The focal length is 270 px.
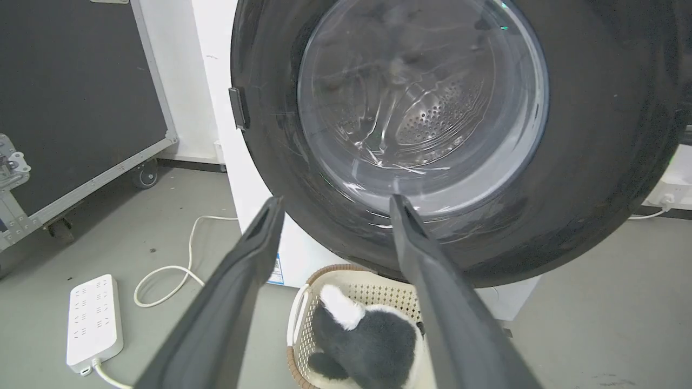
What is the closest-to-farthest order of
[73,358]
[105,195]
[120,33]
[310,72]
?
[310,72]
[73,358]
[120,33]
[105,195]

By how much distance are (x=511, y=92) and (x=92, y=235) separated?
121.9 centimetres

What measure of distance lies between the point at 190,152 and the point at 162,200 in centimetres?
26.7

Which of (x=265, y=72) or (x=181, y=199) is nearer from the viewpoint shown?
(x=265, y=72)

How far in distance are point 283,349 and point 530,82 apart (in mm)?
638

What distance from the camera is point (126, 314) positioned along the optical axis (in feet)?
2.006

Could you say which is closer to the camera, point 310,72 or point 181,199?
point 310,72

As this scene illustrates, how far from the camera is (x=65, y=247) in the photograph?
80.3 cm

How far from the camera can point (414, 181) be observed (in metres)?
0.457

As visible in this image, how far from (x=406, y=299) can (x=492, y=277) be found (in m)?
0.209

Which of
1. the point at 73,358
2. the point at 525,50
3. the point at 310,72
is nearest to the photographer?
the point at 525,50

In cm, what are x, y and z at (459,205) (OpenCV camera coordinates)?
(18.9, 2.8, 42.4)

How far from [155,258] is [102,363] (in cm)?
29.8

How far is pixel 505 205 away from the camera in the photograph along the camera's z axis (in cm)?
37.6

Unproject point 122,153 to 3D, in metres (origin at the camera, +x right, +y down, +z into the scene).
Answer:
(-0.790, -0.126, 0.928)

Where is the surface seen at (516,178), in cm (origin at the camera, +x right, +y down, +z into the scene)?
(24.1, -1.4, 35.9)

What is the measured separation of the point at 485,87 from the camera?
1.200ft

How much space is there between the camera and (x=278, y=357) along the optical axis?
0.533m

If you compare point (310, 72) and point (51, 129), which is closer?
point (310, 72)

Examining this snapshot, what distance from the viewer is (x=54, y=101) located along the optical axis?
27.47 inches

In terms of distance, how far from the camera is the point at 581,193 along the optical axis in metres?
0.325

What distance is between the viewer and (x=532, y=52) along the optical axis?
1.025 feet

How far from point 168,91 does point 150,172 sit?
0.344m
